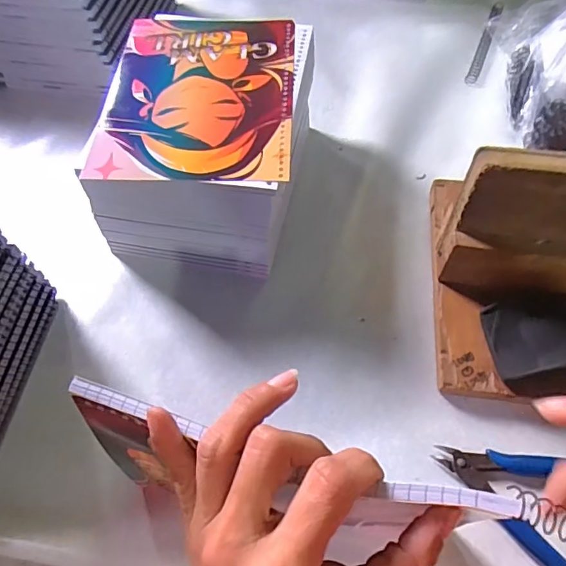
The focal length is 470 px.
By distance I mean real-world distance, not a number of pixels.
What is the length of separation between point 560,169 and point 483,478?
20.7 centimetres

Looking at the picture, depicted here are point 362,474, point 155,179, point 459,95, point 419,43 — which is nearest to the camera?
point 362,474

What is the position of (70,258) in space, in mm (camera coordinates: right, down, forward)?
(-211, -25, 469)

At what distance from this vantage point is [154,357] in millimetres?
374

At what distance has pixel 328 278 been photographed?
1.323 feet

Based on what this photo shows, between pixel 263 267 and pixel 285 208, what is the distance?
70 millimetres

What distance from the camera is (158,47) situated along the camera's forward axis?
0.41m

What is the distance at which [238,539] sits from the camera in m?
0.17

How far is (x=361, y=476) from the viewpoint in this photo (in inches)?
7.03

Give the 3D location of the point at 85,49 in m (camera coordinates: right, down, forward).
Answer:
(-0.203, -0.240, 0.485)

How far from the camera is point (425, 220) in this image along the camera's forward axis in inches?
17.22

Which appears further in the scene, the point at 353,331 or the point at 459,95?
the point at 459,95

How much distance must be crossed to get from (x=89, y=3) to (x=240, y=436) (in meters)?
0.45

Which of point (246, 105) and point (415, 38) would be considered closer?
point (246, 105)

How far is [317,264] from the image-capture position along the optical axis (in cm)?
41.0

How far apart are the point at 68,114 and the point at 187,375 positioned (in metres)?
0.36

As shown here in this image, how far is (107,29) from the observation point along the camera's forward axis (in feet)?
1.57

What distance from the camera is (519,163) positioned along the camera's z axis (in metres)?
0.30

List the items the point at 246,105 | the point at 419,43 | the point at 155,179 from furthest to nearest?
the point at 419,43 → the point at 246,105 → the point at 155,179

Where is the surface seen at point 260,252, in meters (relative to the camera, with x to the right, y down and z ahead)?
(-0.018, -0.025, 0.379)

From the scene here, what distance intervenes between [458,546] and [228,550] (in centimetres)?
19.4

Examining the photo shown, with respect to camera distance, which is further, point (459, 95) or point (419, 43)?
point (419, 43)

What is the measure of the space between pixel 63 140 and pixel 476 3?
0.55 meters
